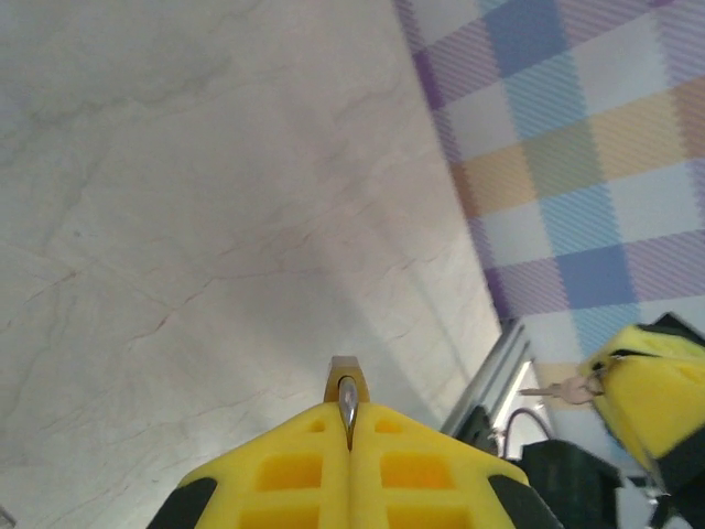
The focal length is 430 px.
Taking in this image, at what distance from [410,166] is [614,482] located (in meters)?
0.37

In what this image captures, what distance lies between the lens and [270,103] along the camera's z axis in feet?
1.16

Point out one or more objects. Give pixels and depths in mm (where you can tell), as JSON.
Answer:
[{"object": "padlock", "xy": [344, 376], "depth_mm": 100}, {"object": "key", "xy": [563, 388]}]

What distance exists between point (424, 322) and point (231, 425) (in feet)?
0.84

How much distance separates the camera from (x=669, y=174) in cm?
52.5

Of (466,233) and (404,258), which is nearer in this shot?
(404,258)

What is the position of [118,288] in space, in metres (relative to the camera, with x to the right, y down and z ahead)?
(-0.126, 0.012, 0.238)

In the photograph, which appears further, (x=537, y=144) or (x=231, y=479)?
(x=537, y=144)

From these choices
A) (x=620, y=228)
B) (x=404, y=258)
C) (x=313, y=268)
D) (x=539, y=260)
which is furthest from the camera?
(x=539, y=260)

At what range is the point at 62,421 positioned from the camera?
207 millimetres

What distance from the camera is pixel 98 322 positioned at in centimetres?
22.7

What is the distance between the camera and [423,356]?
458mm

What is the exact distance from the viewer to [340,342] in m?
0.36

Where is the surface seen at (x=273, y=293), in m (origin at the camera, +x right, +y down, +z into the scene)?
(-0.054, 0.020, 0.321)

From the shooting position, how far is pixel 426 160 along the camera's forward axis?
54.3 centimetres

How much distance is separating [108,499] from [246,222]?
184 mm

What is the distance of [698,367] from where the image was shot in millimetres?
179

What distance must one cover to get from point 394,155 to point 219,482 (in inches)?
17.99
